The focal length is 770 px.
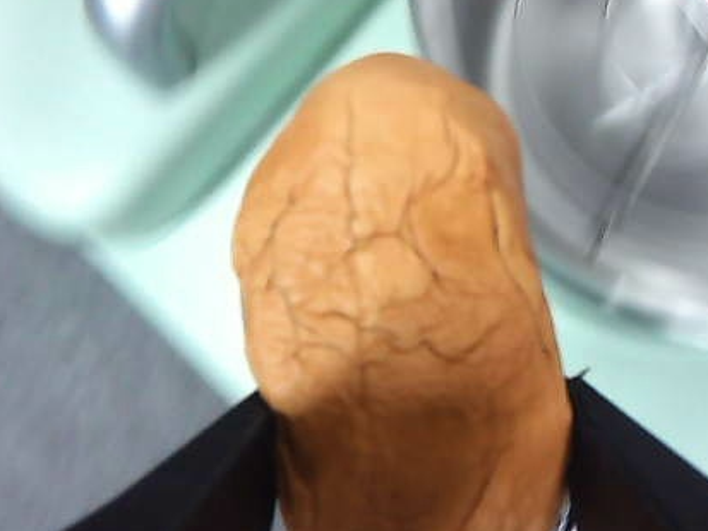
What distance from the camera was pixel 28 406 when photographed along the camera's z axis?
0.316 m

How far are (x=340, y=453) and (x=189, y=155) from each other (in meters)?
0.147

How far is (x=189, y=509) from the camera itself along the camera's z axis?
0.087 meters

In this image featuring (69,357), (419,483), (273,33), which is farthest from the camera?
(69,357)

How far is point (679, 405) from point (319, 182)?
158 millimetres

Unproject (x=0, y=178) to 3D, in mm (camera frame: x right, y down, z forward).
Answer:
(-102, -25, 234)

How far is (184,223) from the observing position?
251 millimetres

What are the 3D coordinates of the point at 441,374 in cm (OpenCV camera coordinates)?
(1.2, 1.5, 10.6)

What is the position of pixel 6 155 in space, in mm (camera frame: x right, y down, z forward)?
(-100, -32, 232)

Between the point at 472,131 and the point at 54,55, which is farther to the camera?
the point at 54,55

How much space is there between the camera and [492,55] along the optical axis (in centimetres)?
19.1

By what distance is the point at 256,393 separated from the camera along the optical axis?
0.390 feet

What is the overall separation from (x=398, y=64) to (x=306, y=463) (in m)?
0.062

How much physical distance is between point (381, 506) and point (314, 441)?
0.013m

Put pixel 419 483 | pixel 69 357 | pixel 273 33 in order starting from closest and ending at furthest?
pixel 419 483, pixel 273 33, pixel 69 357

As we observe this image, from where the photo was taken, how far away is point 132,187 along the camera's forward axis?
229mm

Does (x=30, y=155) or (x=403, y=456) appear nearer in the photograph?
(x=403, y=456)

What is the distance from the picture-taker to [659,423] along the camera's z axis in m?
0.224

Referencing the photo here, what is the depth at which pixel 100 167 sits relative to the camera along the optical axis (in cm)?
22.5

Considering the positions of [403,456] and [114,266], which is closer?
[403,456]

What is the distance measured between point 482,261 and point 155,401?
0.226 metres

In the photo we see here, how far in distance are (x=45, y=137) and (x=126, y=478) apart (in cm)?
14.2

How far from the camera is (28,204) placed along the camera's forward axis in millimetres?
233
